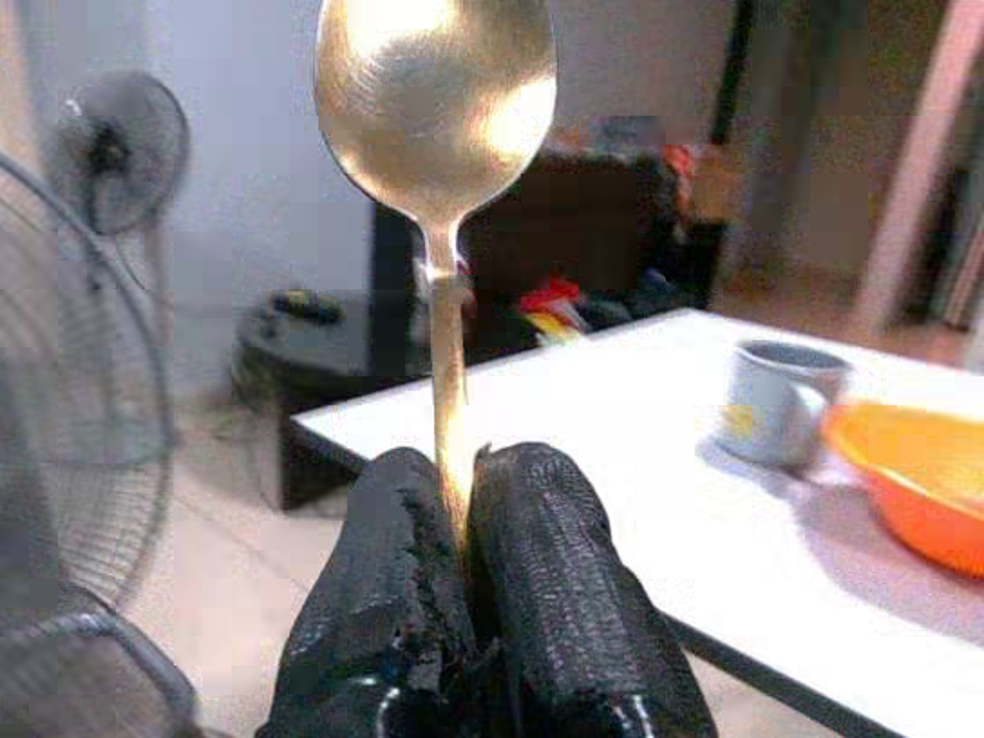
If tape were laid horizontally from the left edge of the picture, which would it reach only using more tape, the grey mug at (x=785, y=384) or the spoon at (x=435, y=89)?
the grey mug

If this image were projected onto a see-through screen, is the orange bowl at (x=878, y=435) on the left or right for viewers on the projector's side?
right

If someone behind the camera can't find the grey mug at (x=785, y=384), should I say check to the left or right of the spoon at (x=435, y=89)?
right

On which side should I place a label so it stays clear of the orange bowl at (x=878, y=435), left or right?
left

